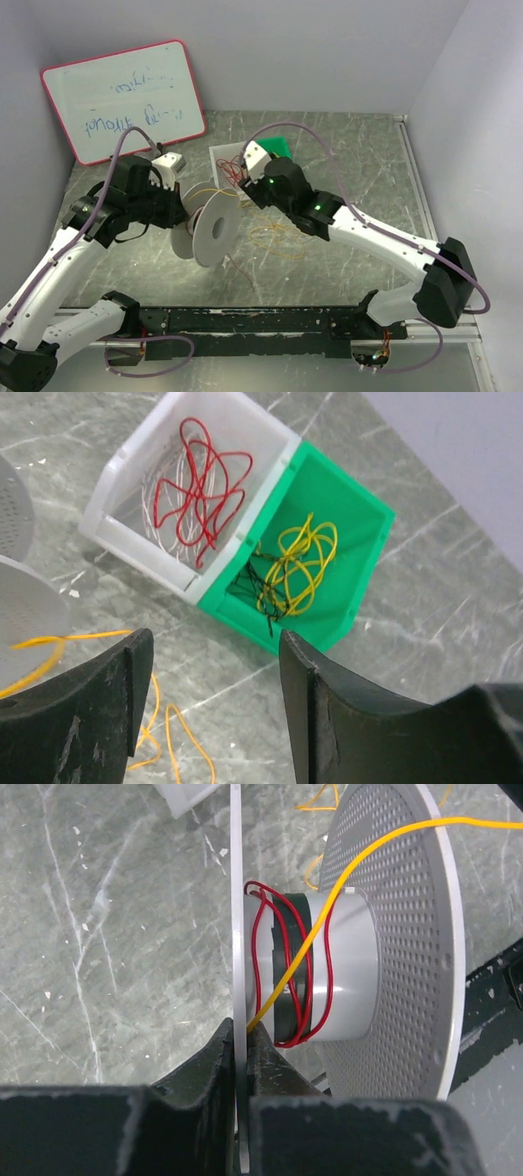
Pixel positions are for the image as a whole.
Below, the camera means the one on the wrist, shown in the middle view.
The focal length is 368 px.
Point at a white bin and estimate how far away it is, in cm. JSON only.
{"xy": [118, 485], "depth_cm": 30.0}
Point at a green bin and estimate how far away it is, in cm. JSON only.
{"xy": [364, 561], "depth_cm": 35.2}
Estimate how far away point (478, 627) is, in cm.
48.6
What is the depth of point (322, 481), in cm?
36.1
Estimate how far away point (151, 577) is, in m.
0.326
